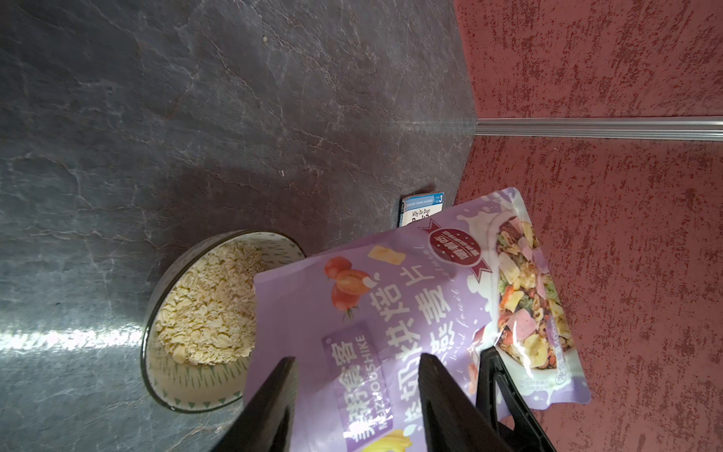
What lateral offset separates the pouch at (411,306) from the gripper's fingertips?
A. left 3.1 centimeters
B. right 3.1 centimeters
B
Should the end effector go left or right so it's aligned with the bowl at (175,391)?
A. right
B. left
B
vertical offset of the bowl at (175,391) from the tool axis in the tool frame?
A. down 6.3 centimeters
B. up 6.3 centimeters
A
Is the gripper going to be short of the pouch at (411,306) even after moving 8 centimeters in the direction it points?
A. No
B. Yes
A
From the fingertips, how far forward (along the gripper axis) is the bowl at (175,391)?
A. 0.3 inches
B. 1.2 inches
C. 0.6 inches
B
